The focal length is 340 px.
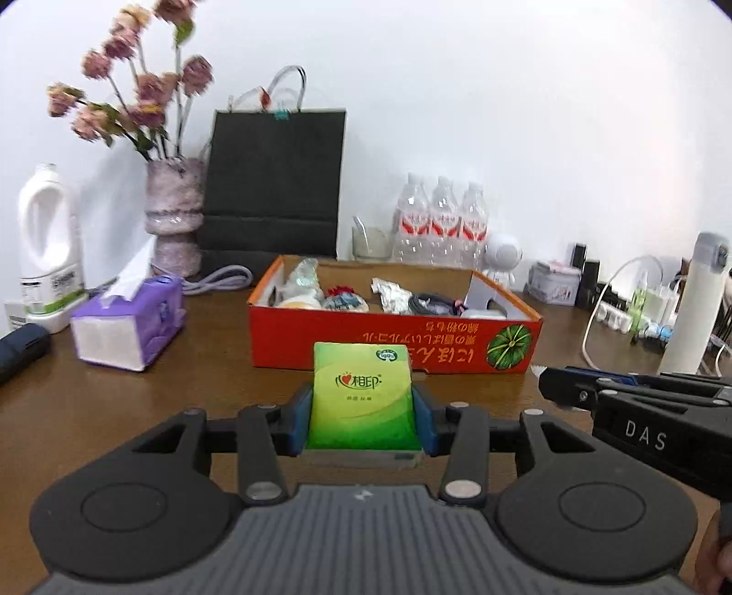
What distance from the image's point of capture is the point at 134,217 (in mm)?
653

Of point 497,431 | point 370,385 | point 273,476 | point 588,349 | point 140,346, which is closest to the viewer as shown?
point 273,476

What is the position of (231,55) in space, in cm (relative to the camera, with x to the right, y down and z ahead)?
(-28.3, -53.5, 54.2)

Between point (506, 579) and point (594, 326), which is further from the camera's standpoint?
point (594, 326)

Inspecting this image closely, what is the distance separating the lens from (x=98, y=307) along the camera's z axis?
0.925 ft

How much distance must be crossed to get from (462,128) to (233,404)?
0.65 meters

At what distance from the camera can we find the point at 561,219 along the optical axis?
686mm

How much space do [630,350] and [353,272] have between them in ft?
1.65

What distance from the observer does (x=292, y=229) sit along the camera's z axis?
0.57 meters

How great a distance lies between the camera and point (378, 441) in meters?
0.12

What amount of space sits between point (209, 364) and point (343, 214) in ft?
1.44

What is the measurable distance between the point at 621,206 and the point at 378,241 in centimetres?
64.7

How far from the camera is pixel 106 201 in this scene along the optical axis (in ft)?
2.08

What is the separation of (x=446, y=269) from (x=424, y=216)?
0.450ft

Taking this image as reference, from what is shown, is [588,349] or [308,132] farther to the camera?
[308,132]

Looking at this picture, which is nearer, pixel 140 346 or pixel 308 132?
pixel 140 346

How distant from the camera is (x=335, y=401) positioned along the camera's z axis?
13.2 centimetres

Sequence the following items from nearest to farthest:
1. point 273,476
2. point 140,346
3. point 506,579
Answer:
point 506,579 < point 273,476 < point 140,346

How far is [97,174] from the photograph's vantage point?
1.995ft

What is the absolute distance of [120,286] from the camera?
0.967 ft

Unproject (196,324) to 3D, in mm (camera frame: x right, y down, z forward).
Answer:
(-228, 24, 424)

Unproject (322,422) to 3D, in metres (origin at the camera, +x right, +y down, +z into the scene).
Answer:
(-0.016, 0.045, 0.127)

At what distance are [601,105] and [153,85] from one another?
95.4 cm
